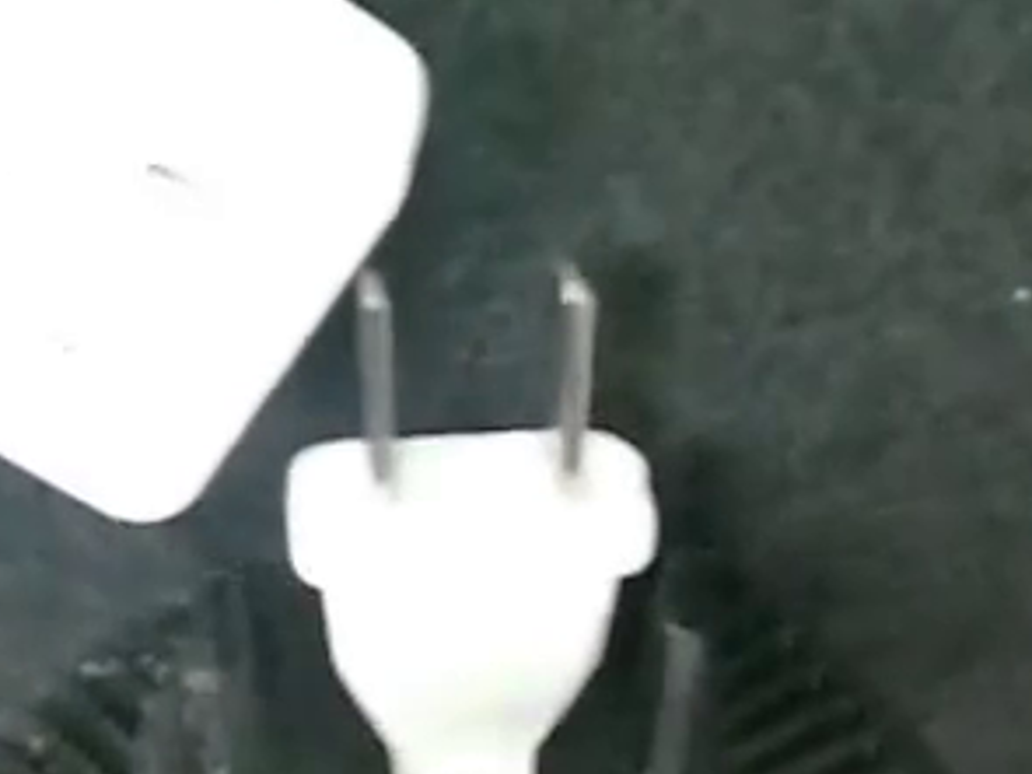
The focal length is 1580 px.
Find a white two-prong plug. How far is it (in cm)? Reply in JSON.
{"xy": [463, 558], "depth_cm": 10.4}
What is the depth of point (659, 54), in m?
0.099
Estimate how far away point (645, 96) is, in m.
0.100
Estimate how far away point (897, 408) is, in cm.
10.9
